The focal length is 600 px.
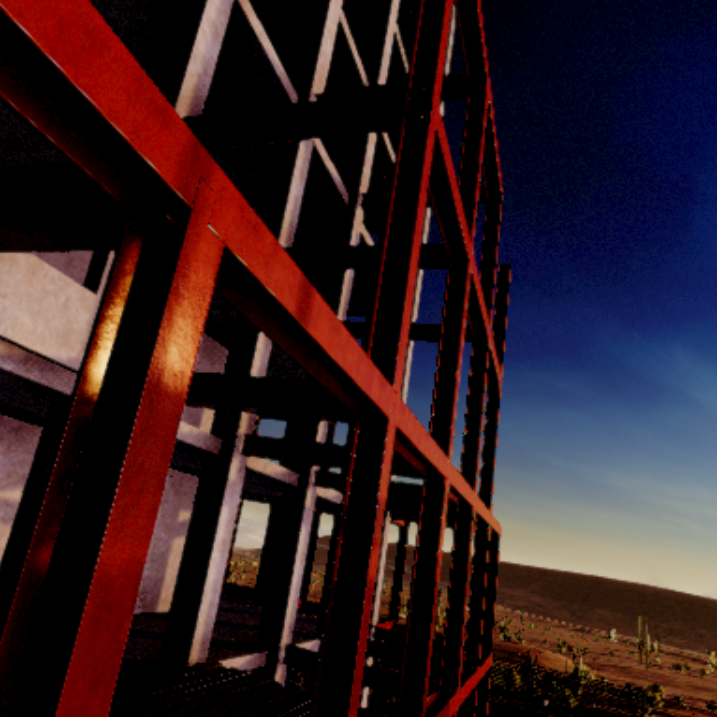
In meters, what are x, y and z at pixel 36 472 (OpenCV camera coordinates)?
(-4.06, 1.44, 7.23)

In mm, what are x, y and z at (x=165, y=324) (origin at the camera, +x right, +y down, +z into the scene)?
(-866, -151, 2611)

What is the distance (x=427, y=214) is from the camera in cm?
2587

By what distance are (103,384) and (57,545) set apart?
0.74 meters

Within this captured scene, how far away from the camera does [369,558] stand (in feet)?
19.5

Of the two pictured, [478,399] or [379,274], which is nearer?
[379,274]

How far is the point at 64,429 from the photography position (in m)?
2.53

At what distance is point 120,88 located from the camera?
7.39ft

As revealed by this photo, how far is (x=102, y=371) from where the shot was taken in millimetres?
2732

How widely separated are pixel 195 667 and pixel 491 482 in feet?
34.3

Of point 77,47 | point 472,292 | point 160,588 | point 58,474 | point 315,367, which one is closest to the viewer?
point 77,47

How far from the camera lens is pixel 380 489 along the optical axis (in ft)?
20.3

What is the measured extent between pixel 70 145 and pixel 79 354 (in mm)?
5517

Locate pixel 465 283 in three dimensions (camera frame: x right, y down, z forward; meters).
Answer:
(1.93, -1.38, 11.20)

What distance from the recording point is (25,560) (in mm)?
2370

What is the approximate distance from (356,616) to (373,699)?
84.5 ft

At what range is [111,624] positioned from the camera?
7.80 feet

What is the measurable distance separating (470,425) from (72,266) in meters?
9.63

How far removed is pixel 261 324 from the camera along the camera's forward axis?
4.25 metres

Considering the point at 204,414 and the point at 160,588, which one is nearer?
the point at 160,588

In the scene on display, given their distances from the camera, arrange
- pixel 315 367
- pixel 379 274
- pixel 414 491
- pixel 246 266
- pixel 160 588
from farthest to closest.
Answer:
pixel 160 588, pixel 414 491, pixel 379 274, pixel 315 367, pixel 246 266

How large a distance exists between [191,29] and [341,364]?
24.1 feet

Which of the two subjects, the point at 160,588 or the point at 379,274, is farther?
the point at 160,588
